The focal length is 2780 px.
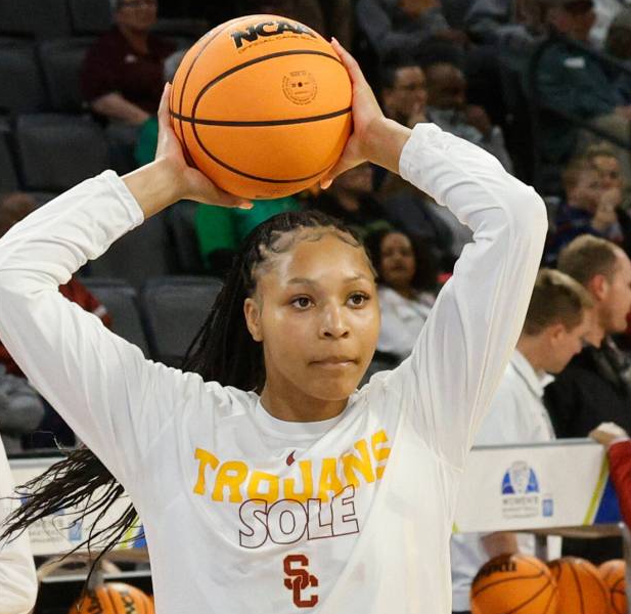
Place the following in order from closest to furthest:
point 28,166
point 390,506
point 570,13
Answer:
point 390,506 < point 28,166 < point 570,13

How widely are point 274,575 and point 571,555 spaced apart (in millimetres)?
6364

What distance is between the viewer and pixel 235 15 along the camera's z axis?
1663cm

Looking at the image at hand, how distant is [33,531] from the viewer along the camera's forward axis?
8276mm

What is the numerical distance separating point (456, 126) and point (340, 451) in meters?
10.9

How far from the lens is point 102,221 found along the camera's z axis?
4.77 metres

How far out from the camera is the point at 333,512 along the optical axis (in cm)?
462

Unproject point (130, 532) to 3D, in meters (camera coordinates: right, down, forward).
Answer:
(-0.56, 0.68, 8.43)

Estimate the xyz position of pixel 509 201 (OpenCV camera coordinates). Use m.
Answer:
(0.33, -0.18, 4.66)

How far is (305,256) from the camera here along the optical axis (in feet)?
15.8

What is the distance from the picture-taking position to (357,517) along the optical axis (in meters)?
4.62

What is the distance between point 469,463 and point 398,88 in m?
6.19

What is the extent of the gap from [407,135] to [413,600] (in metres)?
0.84

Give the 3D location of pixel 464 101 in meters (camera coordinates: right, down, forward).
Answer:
(0.87, -1.19, 16.13)

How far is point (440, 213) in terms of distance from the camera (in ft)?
47.2

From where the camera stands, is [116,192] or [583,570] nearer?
[116,192]

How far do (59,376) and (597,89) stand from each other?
11.9 meters

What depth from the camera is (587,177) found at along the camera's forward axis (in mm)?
15014

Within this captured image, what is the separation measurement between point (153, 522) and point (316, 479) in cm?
31

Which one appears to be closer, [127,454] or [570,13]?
[127,454]

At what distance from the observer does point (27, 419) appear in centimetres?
1023

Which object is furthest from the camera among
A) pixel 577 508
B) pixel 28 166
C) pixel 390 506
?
pixel 28 166

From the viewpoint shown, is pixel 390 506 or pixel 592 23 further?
pixel 592 23
